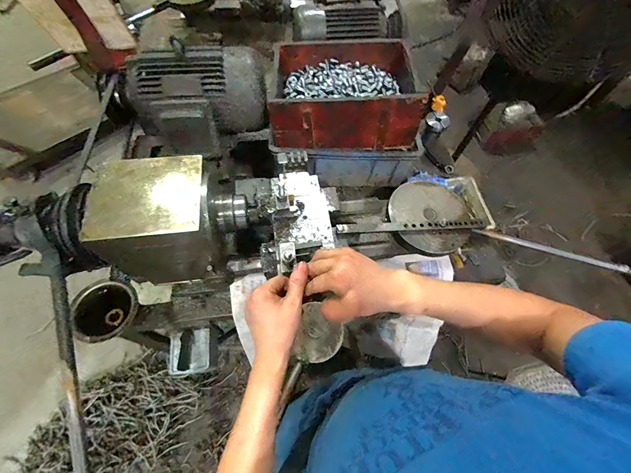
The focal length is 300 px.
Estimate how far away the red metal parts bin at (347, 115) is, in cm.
76.0
